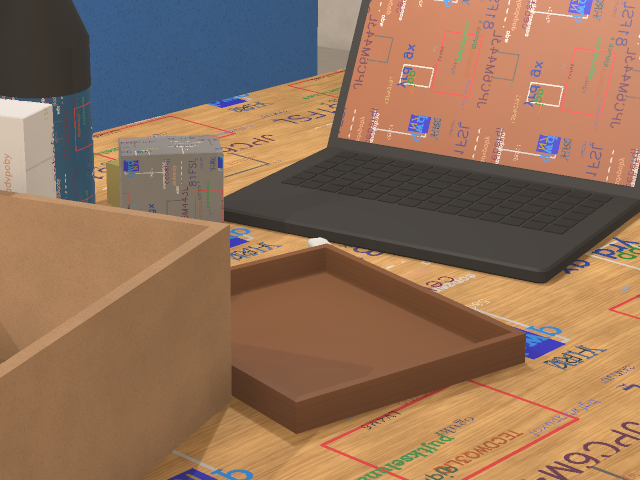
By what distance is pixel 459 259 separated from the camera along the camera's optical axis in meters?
1.382

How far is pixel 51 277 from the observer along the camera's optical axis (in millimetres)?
1167

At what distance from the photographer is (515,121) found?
157.7 cm

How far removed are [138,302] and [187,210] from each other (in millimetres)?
404

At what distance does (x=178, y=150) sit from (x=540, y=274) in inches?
11.76

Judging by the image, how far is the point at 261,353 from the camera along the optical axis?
1216mm

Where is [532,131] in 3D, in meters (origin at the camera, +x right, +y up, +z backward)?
(0.187, 0.095, -1.568)

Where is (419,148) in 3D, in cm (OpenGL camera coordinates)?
(9.0, 8.3, -161.5)

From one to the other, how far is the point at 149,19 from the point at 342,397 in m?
0.948

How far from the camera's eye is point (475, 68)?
63.13 inches

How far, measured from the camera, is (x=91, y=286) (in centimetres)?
115.6

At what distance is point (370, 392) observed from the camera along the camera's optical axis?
1.132 meters

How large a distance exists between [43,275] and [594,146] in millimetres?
569

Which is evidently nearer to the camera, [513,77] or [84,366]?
[84,366]

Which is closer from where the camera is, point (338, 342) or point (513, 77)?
point (338, 342)

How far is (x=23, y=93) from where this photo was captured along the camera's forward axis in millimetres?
1277

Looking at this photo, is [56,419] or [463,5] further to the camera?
[463,5]
